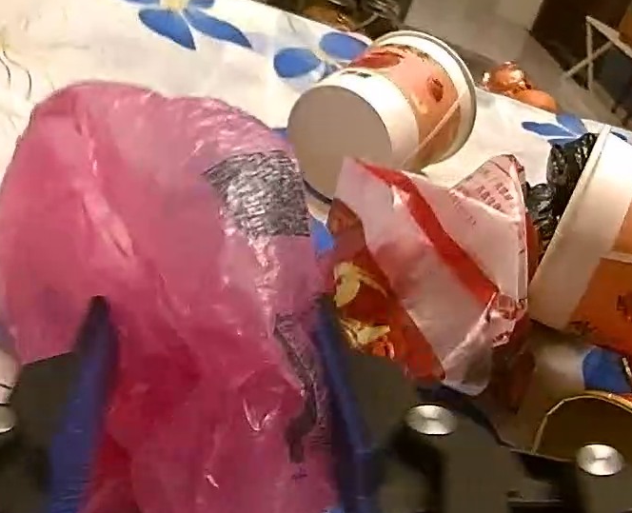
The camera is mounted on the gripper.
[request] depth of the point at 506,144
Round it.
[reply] 40 cm
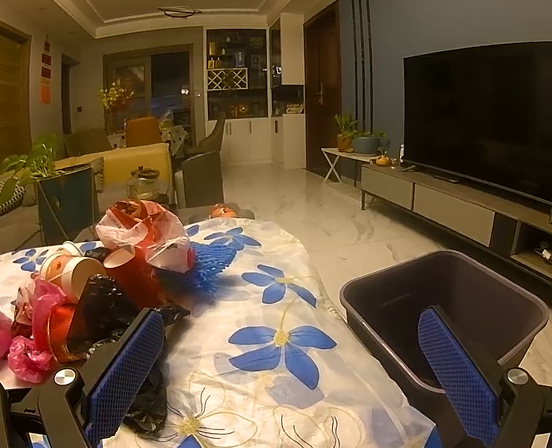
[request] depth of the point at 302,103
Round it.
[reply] 460 cm
